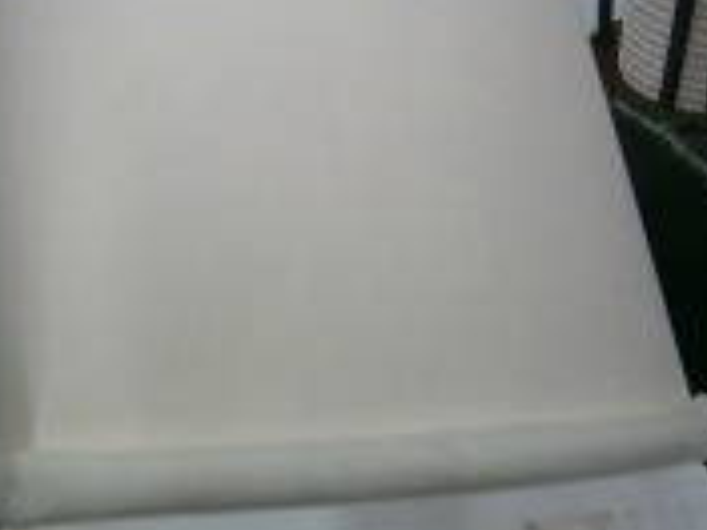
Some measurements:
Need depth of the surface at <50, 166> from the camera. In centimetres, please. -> about 7.6 centimetres
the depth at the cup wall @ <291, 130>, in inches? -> about 3.1 inches
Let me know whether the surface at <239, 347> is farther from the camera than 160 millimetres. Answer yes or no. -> no
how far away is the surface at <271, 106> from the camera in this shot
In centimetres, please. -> about 7.9 centimetres
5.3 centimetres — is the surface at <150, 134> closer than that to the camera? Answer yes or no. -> no
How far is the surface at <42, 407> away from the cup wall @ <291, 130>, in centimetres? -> about 3.2 centimetres
